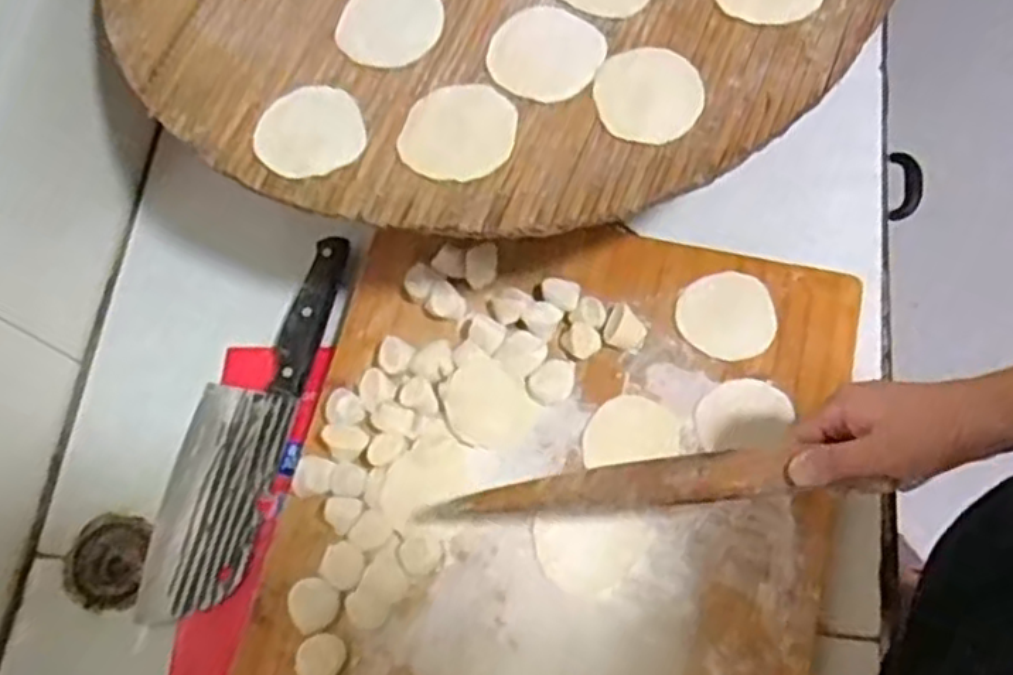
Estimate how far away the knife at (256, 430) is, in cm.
65.5
